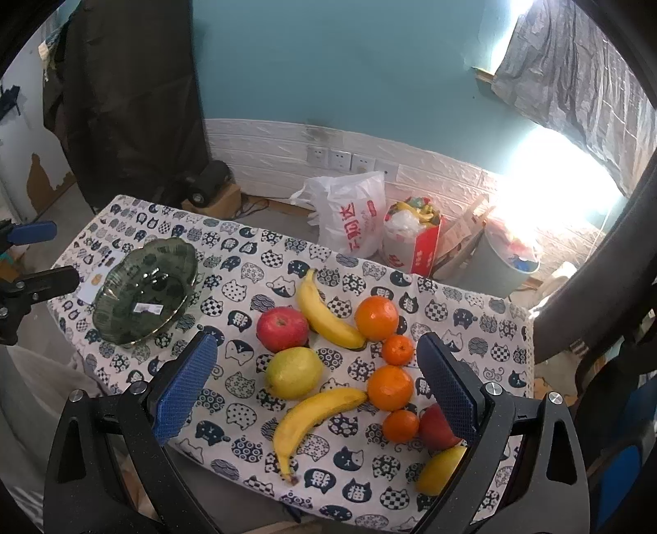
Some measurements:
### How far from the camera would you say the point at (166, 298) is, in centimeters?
~41.5 cm.

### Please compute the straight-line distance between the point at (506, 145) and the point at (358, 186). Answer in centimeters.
~53.7 cm.

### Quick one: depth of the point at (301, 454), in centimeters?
~26.0 cm.

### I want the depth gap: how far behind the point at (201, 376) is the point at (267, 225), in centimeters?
~99.1 cm.

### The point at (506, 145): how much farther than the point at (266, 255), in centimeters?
~11.0 cm.

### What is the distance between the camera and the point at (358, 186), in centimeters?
~81.3 cm.

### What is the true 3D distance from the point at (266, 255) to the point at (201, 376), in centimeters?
~37.7 cm.

